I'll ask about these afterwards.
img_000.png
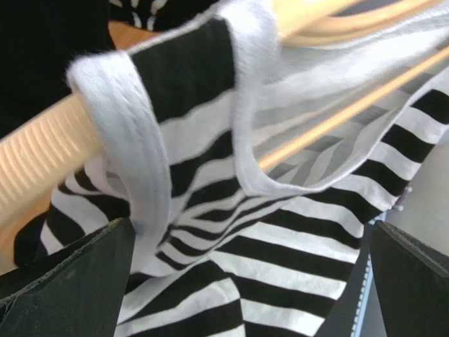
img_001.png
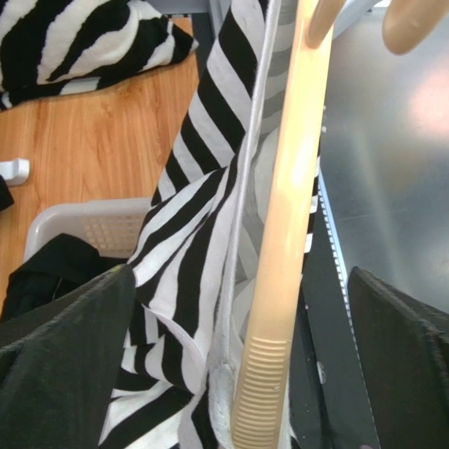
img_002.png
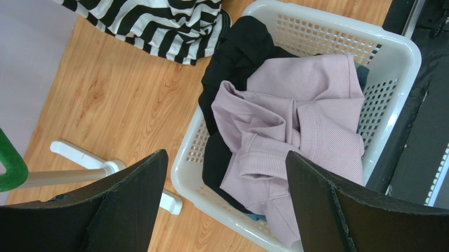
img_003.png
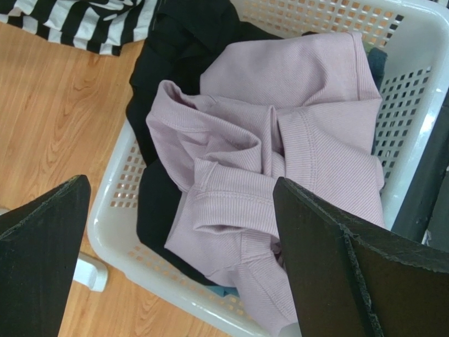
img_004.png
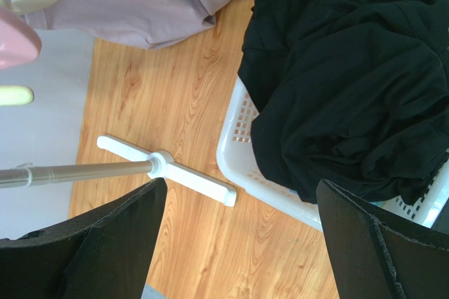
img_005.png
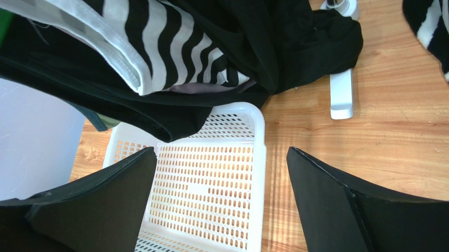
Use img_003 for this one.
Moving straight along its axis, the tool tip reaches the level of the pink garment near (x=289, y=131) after 10.4 cm.
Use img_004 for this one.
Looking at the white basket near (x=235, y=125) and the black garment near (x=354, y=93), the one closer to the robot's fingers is the black garment.
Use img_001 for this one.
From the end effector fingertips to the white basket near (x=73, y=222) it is 37.1 cm.
